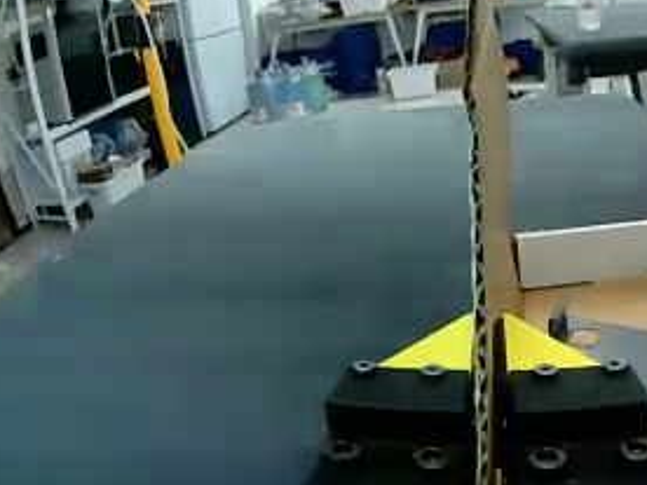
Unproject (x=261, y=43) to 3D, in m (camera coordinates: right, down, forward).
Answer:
(-0.697, -1.897, 4.629)

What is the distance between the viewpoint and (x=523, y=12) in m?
3.829

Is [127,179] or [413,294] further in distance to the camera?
[127,179]

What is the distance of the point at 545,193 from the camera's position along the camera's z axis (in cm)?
38.9

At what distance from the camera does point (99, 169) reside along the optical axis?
2.808 meters

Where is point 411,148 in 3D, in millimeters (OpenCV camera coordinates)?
(103, -110, 569)

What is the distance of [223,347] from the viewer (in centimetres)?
31.8

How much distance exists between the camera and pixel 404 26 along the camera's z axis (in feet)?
13.707

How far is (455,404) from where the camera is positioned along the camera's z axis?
0.080 m

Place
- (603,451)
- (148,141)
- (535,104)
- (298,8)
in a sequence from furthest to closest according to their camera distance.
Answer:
(298,8)
(148,141)
(535,104)
(603,451)

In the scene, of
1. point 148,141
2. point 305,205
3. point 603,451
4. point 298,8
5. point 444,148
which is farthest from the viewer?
point 298,8

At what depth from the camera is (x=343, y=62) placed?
4.375 m

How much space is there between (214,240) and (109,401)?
208 mm

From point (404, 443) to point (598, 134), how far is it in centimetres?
50.8

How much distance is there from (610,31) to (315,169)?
1082 millimetres

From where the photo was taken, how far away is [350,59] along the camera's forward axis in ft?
14.213

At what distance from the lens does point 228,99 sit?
431.9 centimetres

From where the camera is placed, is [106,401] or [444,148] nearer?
[106,401]

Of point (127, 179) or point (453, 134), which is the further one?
point (127, 179)

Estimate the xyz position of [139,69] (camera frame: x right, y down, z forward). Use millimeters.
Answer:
(-1504, -1211, 3517)

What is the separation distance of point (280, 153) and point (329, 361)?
0.430 meters

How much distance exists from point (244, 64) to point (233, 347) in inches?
181.71

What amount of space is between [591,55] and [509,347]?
126.9 cm
